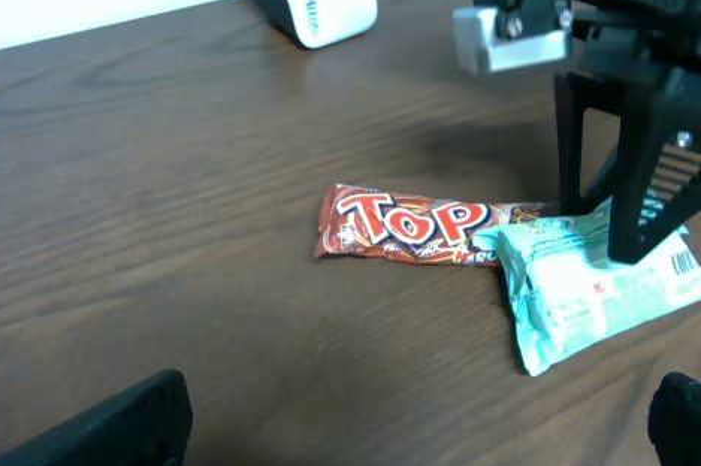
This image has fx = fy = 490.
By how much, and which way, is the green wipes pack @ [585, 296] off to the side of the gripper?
8.3 cm right or so.
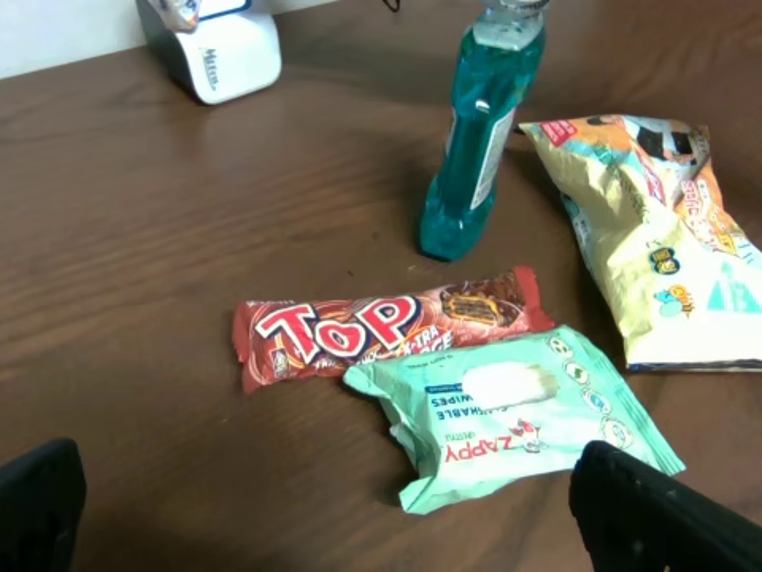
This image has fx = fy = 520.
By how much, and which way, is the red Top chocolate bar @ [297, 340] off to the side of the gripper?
1.3 cm left or so.
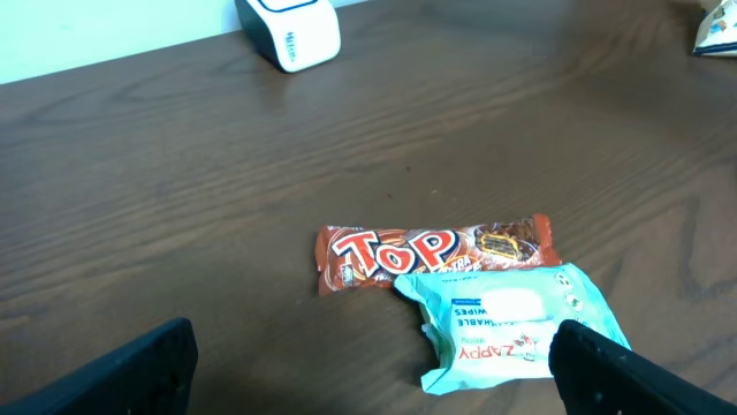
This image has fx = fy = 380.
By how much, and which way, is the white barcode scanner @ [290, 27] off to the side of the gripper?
8.9 cm left or so.
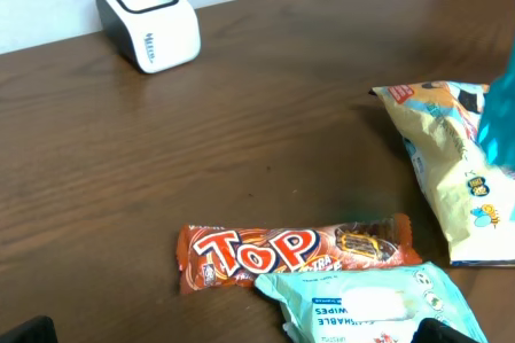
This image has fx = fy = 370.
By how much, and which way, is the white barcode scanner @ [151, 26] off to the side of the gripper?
8.9 cm left or so.
